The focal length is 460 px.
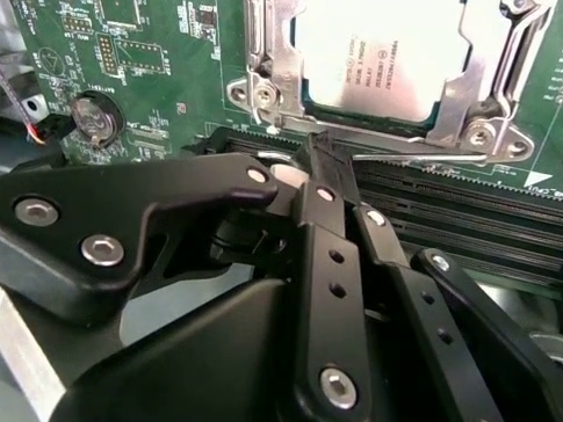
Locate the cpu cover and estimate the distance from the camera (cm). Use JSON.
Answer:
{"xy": [264, 41], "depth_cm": 14.1}

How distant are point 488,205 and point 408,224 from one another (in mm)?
30

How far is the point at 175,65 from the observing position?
166 mm

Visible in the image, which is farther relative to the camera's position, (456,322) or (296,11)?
(296,11)

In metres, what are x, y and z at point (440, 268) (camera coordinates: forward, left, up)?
(0.116, -0.040, -0.014)

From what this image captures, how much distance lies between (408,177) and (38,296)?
0.12 metres

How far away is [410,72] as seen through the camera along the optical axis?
0.423ft

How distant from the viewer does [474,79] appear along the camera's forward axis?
0.412ft

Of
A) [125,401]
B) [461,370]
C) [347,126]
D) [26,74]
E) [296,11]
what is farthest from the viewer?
[26,74]

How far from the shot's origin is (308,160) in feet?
0.45

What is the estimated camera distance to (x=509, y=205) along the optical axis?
15.3 centimetres

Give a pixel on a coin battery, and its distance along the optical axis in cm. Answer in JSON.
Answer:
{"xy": [95, 118], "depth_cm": 19.0}

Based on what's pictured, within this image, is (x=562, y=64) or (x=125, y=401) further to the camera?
(x=562, y=64)

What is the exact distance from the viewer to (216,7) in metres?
0.14

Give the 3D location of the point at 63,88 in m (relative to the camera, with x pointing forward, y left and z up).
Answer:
(0.194, 0.093, 0.052)

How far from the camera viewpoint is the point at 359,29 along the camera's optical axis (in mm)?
126

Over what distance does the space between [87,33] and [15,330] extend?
5.39 inches

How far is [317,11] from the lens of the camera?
12.7 cm

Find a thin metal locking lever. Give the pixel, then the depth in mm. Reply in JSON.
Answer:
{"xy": [427, 155], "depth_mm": 148}
